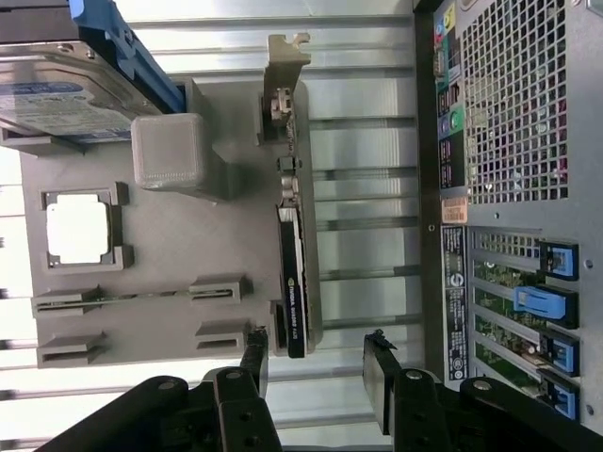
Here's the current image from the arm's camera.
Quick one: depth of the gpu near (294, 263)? Approx. 8.4 inches.
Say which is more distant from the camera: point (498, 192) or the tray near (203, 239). The tray near (203, 239).
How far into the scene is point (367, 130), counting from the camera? Approx. 11.6 inches.
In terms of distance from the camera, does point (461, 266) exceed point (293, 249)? Yes.
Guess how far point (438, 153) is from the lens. Approx. 10.9 inches.
